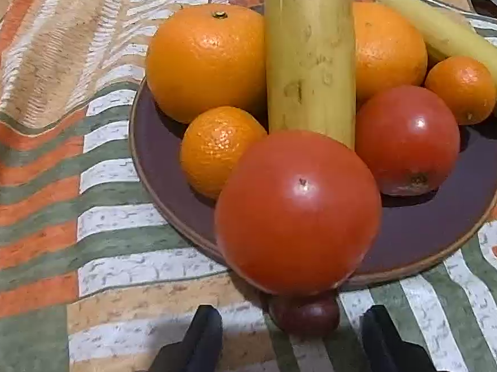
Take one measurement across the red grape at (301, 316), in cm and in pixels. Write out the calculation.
True size ~ 2.4 cm
Edges: (272, 319), (339, 313)
Size in pixels = sqrt((339 - 272)**2 + (319 - 313)**2) = 67 px
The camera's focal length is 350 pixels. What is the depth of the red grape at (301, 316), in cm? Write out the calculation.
Distance from the camera = focal length * true size / size in pixels = 350 * 2.4 / 67 = 12.5 cm
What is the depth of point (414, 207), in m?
0.150
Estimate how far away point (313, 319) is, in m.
0.114
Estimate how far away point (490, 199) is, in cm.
14.1
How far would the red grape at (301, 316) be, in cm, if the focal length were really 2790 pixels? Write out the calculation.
Distance from the camera = focal length * true size / size in pixels = 2790 * 2.4 / 67 = 99.9 cm
